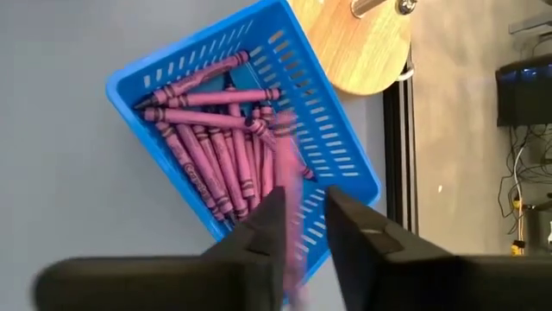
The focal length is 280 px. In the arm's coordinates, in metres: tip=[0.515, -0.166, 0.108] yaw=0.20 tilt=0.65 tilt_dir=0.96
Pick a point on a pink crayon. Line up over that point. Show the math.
Pink crayon: pixel (222, 201)
Spot straight below the gripper: (225, 190)
Error right in the image: about -0.002 m
Error up in the image: about -0.008 m
Image right, in the arm's axes = (cos(yaw), sin(yaw)) = (cos(0.20), sin(0.20)) = (0.980, 0.199)
Image up, in the arm's axes = (-sin(yaw), cos(yaw)) = (-0.199, 0.980)
Move = error right * image right + error up * image up = -0.002 * (0.980, 0.199) + (-0.008) * (-0.199, 0.980) = (0.000, -0.008) m
Target = tip + move = (0.515, -0.166) + (0.000, -0.008) = (0.515, -0.174) m
Distance to move = sqrt(0.000^2 + (-0.008)^2) = 0.008 m
Lined up already (within 0.02 m)? 0.008 < 0.02, so yes
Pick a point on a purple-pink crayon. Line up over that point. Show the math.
Purple-pink crayon: pixel (228, 96)
Spot straight below the gripper: (225, 190)
Error right in the image: about -0.001 m
Error up in the image: about 0.062 m
Image right, in the arm's axes = (cos(yaw), sin(yaw)) = (cos(0.20), sin(0.20)) = (0.980, 0.199)
Image up, in the arm's axes = (-sin(yaw), cos(yaw)) = (-0.199, 0.980)
Move = error right * image right + error up * image up = -0.001 * (0.980, 0.199) + 0.062 * (-0.199, 0.980) = (-0.013, 0.061) m
Target = tip + move = (0.515, -0.166) + (-0.013, 0.061) = (0.502, -0.105) m
Distance to move = sqrt((-0.013)^2 + 0.061^2) = 0.062 m
Lined up already (within 0.02 m)? 0.062 >= 0.02, so no
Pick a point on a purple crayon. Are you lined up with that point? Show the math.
Purple crayon: pixel (173, 90)
Spot straight below the gripper: (225, 190)
Error right in the image: about -0.037 m
Error up in the image: about 0.060 m
Image right, in the arm's axes = (cos(yaw), sin(yaw)) = (cos(0.20), sin(0.20)) = (0.980, 0.199)
Image up, in the arm's axes = (-sin(yaw), cos(yaw)) = (-0.199, 0.980)
Move = error right * image right + error up * image up = -0.037 * (0.980, 0.199) + 0.060 * (-0.199, 0.980) = (-0.048, 0.051) m
Target = tip + move = (0.515, -0.166) + (-0.048, 0.051) = (0.467, -0.115) m
Distance to move = sqrt((-0.048)^2 + 0.051^2) = 0.070 m
Lined up (within 0.02 m)? 0.070 >= 0.02, so no
